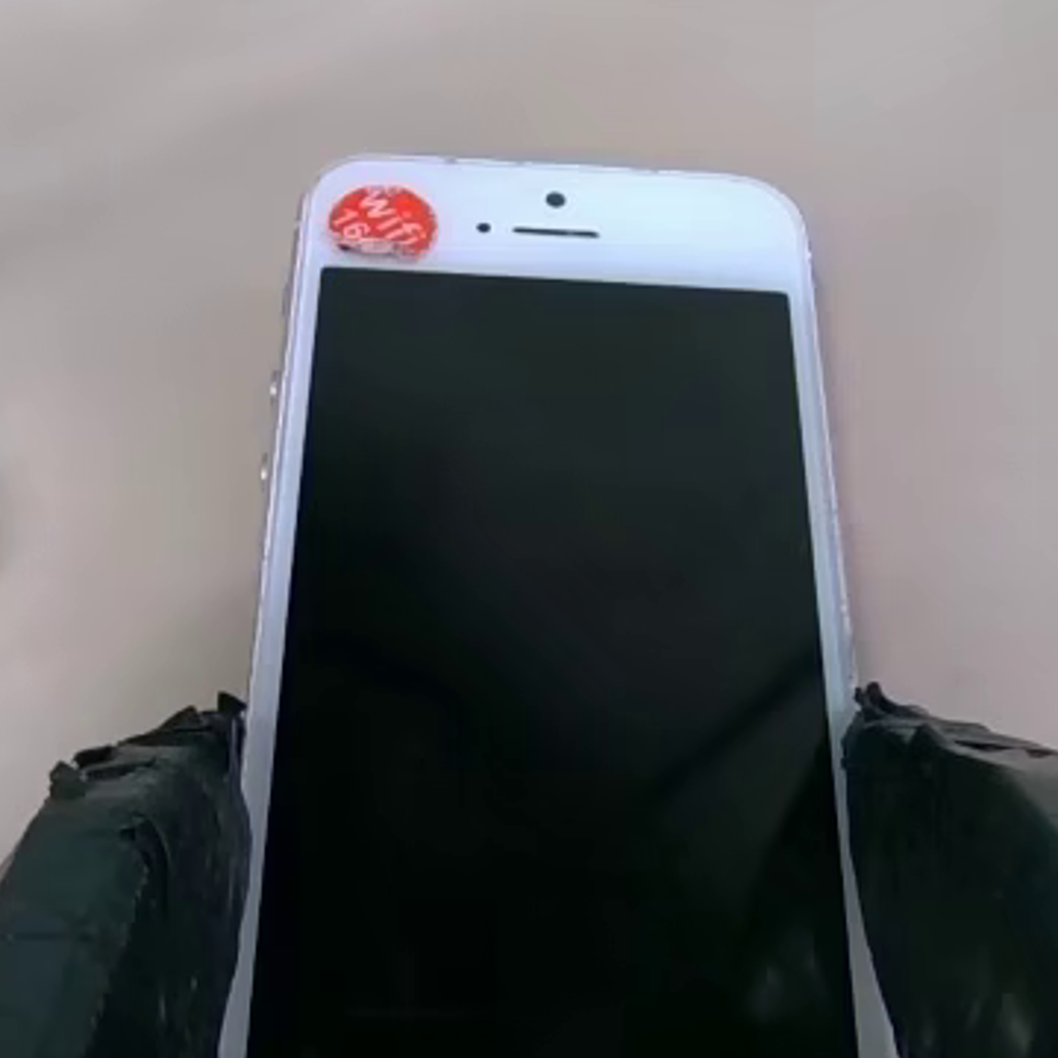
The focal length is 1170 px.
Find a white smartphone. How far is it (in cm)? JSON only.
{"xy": [556, 724], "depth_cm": 10.2}
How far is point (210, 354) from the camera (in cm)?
13.1
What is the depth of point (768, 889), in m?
0.096
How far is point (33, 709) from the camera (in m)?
0.114
